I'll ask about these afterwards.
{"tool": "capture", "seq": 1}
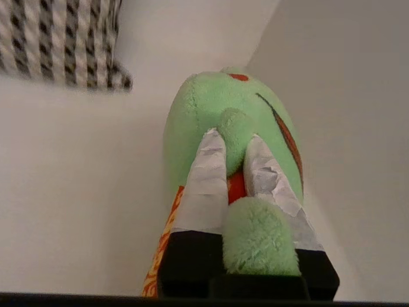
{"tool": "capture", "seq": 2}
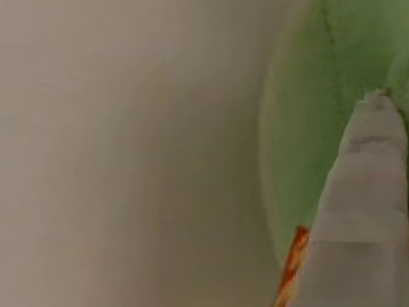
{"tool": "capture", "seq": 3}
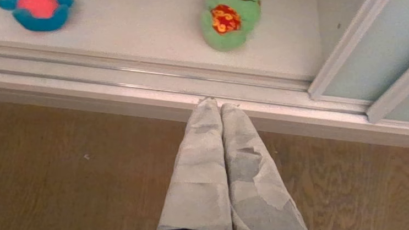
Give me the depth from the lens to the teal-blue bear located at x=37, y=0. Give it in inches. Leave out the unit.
29.4
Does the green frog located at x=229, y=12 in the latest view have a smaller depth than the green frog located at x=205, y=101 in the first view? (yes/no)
No
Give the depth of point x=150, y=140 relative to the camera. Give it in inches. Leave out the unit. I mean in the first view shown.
13.6
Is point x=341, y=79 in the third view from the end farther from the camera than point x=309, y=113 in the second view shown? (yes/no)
Yes
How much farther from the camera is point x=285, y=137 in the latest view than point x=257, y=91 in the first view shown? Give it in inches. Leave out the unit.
25.9
